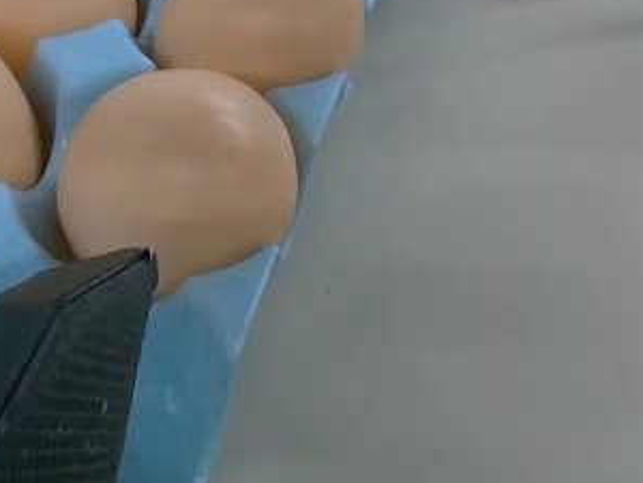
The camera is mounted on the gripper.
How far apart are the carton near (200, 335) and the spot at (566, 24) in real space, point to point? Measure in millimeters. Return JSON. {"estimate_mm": 161}
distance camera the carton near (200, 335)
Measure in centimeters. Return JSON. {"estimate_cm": 13.1}
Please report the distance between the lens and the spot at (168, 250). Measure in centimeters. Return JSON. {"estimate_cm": 13.3}
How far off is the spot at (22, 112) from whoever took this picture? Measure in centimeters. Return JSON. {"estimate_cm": 15.2}
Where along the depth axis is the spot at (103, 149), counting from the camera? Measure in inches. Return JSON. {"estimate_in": 5.3}
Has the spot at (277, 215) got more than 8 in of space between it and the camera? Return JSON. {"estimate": false}
